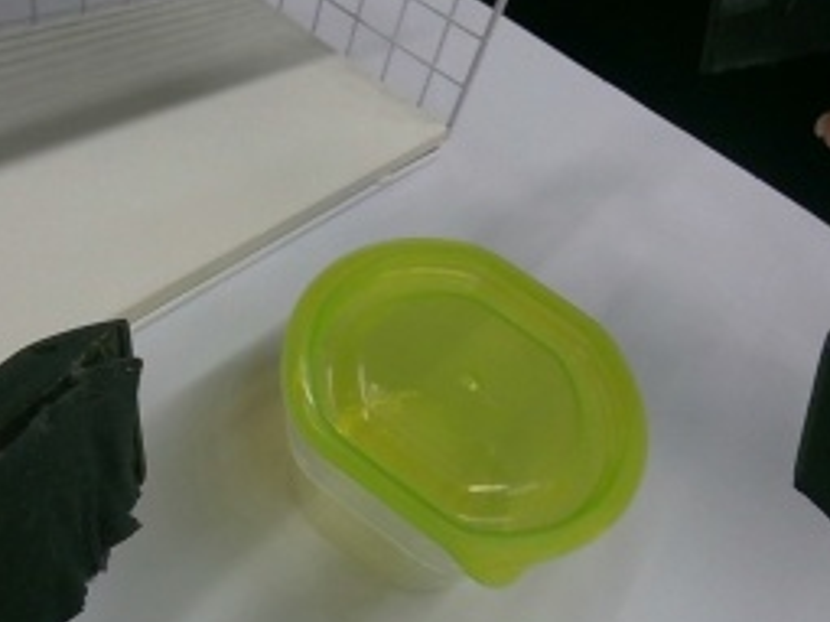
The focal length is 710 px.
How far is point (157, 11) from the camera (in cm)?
35.4
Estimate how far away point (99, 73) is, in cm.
30.7
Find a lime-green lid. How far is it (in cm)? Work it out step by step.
Position in the image: (463, 395)
Endpoints: (320, 278), (617, 516)
Size in pixels = sqrt((617 - 320)**2 + (516 - 278)**2) = 381 px
Physical size ~ 10.2 cm
Depth = focal length * physical size / size in pixels = 710 * 10.2 / 381 = 19.0 cm
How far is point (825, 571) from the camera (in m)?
0.27
